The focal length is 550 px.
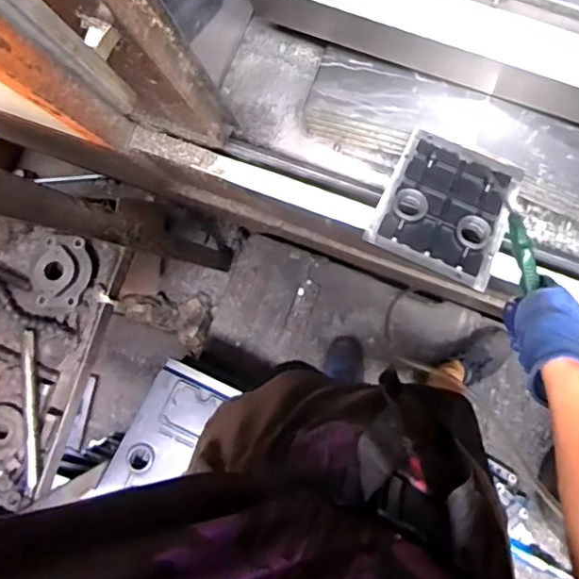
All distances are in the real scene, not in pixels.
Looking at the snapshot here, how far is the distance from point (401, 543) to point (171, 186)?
2.918 ft

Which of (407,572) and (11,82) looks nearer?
(407,572)

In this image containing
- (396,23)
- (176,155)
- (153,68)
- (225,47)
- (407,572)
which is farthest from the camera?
(225,47)

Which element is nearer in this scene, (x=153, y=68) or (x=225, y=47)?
(x=153, y=68)

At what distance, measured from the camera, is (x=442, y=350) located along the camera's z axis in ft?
4.385

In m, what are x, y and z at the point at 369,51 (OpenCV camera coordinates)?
(0.155, -0.462, 0.991)

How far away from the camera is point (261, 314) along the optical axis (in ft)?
4.542

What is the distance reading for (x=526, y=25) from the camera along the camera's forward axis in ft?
2.632

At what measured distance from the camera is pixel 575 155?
3.037 feet

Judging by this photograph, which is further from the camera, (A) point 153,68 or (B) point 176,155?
(B) point 176,155

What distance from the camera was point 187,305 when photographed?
5.063 ft

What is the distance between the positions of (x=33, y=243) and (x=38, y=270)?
8.1 cm

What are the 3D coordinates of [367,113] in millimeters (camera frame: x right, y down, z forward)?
(148, -332, 980)

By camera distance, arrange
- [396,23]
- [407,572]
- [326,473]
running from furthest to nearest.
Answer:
1. [396,23]
2. [326,473]
3. [407,572]

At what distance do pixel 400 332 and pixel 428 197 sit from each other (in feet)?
1.630

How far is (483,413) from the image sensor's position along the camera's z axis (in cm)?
126.3

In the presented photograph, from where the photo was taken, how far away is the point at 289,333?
1377mm

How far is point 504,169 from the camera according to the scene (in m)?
0.872

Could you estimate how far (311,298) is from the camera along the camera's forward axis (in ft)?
4.500

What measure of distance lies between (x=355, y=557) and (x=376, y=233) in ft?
1.941

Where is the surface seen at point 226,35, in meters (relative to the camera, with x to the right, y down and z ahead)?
(-0.141, -0.582, 1.195)

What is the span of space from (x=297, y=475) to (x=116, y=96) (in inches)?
17.86

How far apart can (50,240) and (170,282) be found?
0.617 meters
